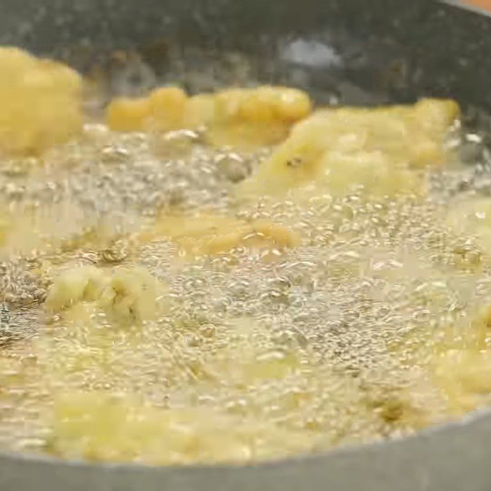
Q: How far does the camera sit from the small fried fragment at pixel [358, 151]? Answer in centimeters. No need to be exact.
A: 53cm
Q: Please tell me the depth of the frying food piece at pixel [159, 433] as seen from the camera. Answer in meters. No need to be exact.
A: 0.38m
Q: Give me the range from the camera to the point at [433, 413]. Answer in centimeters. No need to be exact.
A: 41cm
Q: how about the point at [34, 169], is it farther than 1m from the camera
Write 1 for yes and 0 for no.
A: 0
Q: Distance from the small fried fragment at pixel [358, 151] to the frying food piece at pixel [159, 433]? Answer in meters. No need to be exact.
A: 0.19m
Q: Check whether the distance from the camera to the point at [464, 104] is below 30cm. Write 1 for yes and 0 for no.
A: 0
